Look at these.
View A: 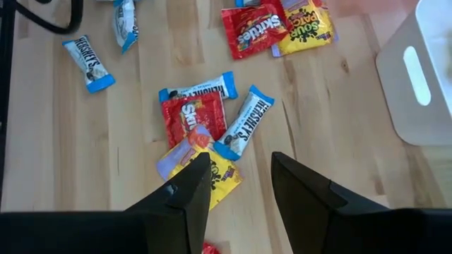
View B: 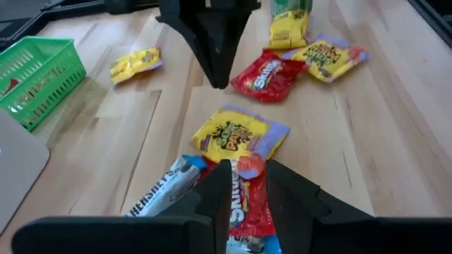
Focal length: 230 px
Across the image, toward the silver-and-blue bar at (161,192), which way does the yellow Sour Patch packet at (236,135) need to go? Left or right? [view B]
Left.

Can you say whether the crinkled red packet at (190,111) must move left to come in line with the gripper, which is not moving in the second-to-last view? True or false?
False.

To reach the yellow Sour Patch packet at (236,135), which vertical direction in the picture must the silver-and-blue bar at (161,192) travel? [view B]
Up.

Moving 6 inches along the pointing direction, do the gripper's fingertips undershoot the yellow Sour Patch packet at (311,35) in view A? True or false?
True.

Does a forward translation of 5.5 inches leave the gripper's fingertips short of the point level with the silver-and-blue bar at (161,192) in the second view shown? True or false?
False.

